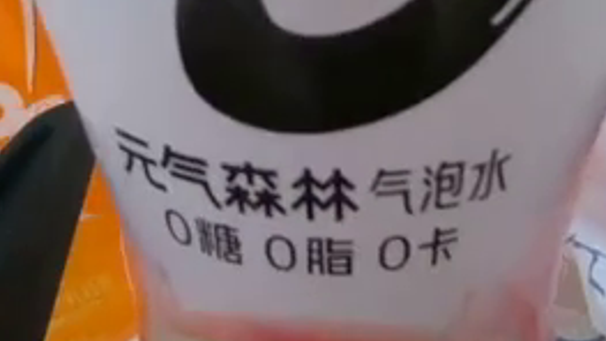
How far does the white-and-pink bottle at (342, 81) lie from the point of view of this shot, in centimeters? 5.6
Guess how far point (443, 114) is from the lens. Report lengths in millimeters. 60
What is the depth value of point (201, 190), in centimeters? 6.6
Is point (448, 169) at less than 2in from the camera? no
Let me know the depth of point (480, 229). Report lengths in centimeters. 7.0
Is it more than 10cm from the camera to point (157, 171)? no
